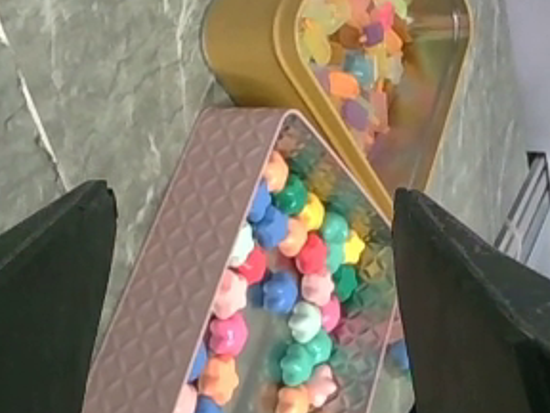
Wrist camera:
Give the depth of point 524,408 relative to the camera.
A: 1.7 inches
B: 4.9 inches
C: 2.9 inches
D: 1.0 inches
C
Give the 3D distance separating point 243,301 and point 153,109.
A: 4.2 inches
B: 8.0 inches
A
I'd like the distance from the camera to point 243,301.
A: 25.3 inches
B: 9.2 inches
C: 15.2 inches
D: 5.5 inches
C
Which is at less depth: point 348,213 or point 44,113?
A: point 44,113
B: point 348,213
A
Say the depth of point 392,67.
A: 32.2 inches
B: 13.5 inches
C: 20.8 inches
C
